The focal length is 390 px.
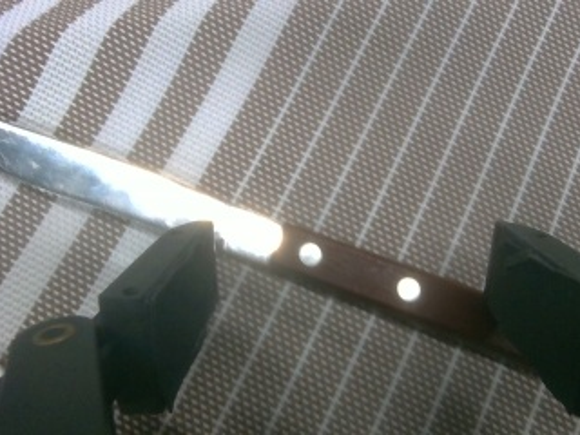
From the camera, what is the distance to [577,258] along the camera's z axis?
0.071 metres

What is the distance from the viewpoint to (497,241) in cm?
8.6

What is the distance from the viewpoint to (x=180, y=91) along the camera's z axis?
0.124 m

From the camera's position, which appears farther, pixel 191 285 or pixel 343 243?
pixel 343 243

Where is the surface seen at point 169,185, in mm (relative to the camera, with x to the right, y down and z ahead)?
(-35, -9, 118)

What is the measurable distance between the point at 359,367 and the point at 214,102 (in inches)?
3.52

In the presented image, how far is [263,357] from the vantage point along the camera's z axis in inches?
4.30

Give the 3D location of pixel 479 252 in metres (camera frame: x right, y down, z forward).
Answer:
(0.057, 0.011, 0.114)

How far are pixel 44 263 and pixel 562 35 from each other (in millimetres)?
178

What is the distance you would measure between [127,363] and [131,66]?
0.312ft

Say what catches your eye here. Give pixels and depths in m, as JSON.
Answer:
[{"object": "table knife", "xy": [231, 238], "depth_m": 0.113}]

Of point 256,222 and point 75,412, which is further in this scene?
point 256,222

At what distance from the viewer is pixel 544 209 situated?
11.6 cm

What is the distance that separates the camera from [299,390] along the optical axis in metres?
0.108

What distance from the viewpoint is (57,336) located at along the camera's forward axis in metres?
0.063

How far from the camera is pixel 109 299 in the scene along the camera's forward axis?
0.065 m

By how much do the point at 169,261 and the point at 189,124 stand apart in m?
0.060
